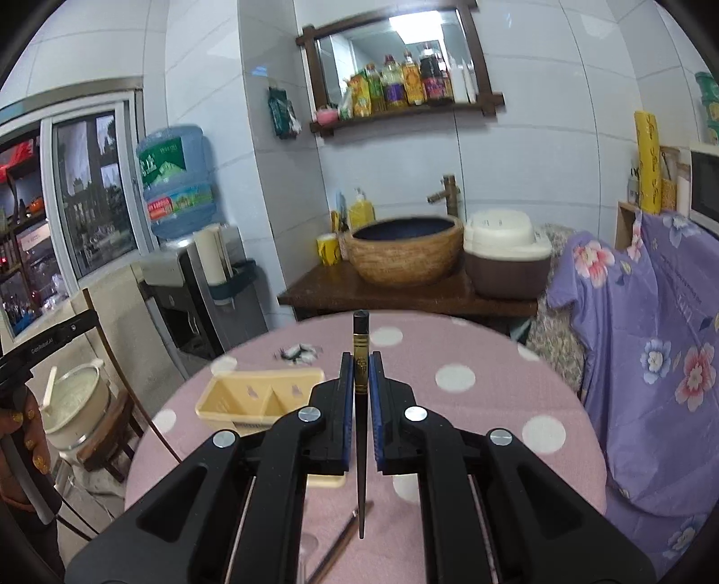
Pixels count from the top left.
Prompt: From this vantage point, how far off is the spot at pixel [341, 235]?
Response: Approximately 1.083 meters.

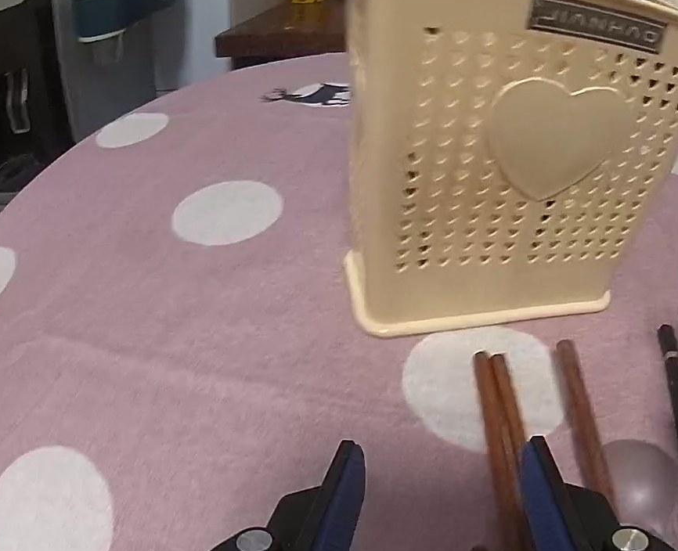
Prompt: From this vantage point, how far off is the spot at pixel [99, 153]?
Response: Approximately 0.371 meters.

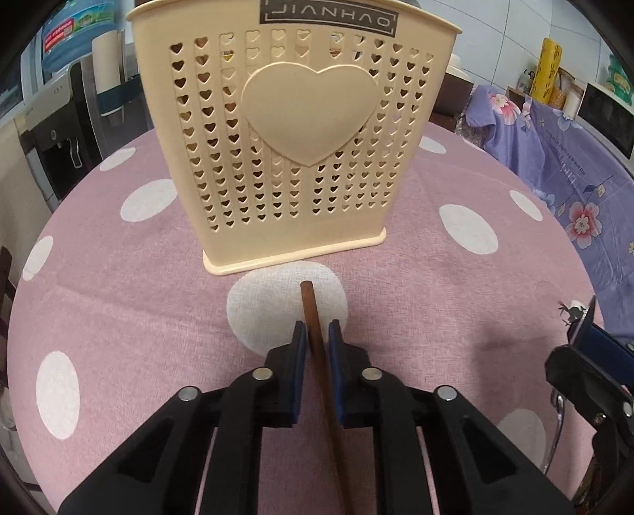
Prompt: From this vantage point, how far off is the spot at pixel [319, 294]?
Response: Approximately 0.146 meters.

